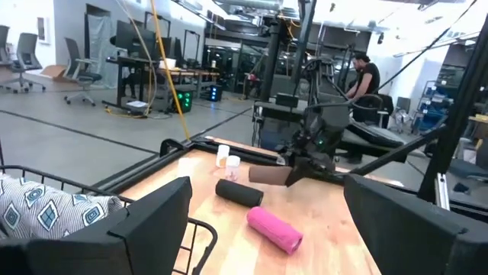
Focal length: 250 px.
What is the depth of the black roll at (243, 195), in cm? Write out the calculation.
Actual span: about 10.5 cm
Opposite edges: (216, 186), (260, 201)
Span in the image = sqrt((260 - 216)^2 + (201 - 186)^2) = 46 px
Depth = focal length * actual span / span in the image = 250 * 10.5 / 46 = 57.1 cm
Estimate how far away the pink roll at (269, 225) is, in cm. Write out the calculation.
Actual span: about 10.6 cm
Opposite edges: (249, 211), (298, 246)
Span in the image = sqrt((298 - 249)^2 + (246 - 211)^2) = 60 px
Depth = focal length * actual span / span in the image = 250 * 10.6 / 60 = 44.2 cm
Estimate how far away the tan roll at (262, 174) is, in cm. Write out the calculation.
Actual span: about 9.6 cm
Opposite edges: (248, 174), (287, 176)
Span in the image = sqrt((287 - 248)^2 + (176 - 174)^2) = 39 px
Depth = focal length * actual span / span in the image = 250 * 9.6 / 39 = 61.5 cm
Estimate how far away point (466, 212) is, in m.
0.686
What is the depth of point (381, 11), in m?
4.530
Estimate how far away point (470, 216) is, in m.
0.682
